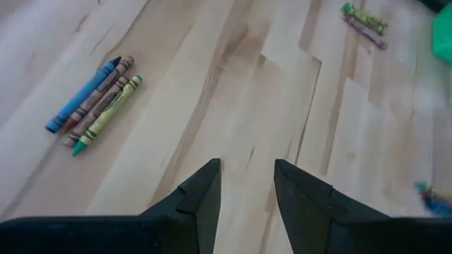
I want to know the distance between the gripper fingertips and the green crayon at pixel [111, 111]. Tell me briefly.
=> About 156 millimeters straight-line.
